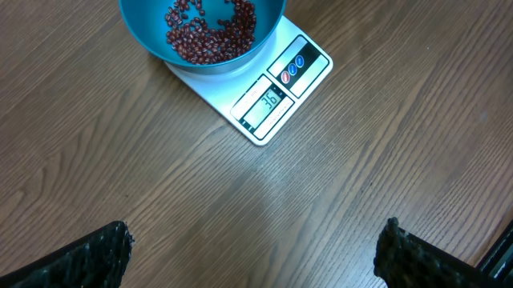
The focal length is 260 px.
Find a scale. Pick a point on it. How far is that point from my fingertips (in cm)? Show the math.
Where the fingertips would meet: pixel (255, 236), depth: about 9.5 cm
Scale: pixel (257, 93), depth: about 32.9 cm
Forward = object depth - fingertip depth = 32.9 - 9.5 = 23.4 cm
Right of the fingertips: about 0.1 cm
Down from the fingertips: about -9.9 cm
Distance = sqrt(forward^2 + right^2 + down^2) = sqrt(23.4^2 + 0.1^2 + (-9.9)^2) = 25.4 cm
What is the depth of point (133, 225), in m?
0.323
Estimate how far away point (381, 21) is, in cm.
36.8
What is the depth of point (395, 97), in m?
0.355
